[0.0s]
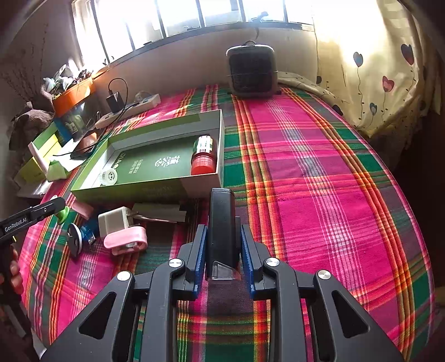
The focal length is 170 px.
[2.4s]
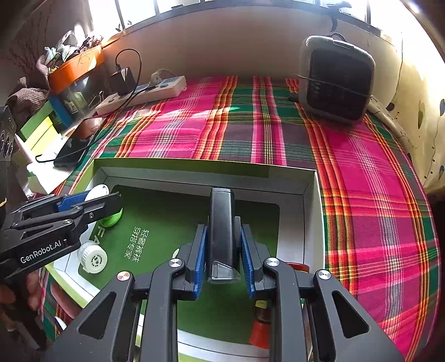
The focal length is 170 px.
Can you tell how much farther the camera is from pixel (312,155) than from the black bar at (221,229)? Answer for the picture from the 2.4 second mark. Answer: Something like 7.0 cm.
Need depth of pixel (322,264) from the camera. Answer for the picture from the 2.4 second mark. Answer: 8.2 cm.
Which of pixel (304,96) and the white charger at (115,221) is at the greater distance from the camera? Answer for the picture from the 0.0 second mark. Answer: My answer is pixel (304,96).
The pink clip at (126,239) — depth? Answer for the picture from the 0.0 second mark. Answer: Depth: 14.4 cm.
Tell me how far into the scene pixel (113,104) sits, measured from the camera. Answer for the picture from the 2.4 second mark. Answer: The camera is 32.9 cm from pixel (113,104).
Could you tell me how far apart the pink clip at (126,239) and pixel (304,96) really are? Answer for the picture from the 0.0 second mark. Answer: That's roughly 47.3 cm.
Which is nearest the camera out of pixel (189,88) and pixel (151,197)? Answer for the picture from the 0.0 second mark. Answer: Should be pixel (151,197).
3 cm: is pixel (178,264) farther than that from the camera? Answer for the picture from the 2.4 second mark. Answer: Yes.
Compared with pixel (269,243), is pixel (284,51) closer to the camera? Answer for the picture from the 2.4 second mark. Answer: No.
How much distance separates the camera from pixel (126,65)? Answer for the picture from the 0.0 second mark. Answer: Close to 47.2 cm.
